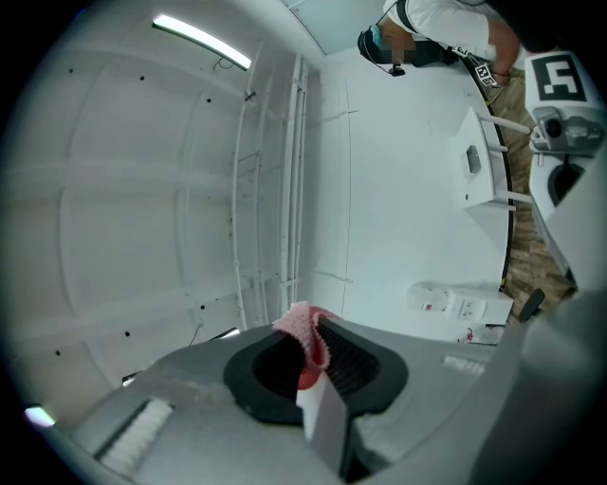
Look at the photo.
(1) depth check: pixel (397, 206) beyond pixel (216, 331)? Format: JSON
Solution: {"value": false}
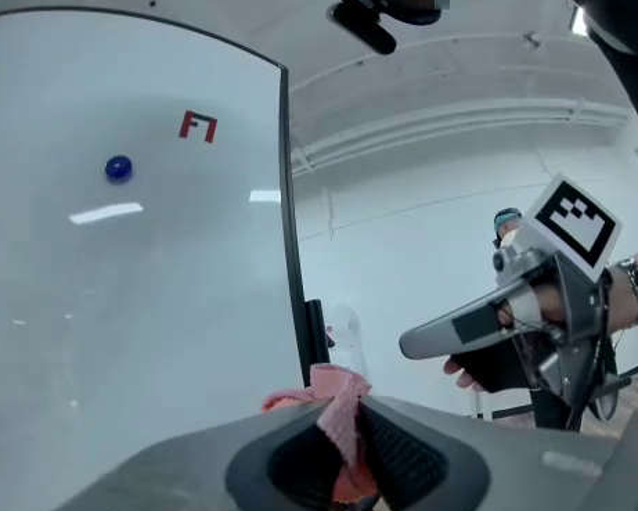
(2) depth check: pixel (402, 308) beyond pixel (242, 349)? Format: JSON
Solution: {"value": true}
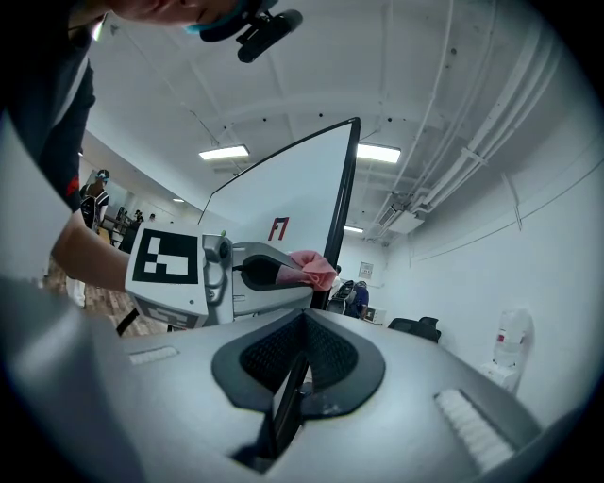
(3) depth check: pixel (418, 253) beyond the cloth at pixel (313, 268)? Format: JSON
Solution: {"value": true}
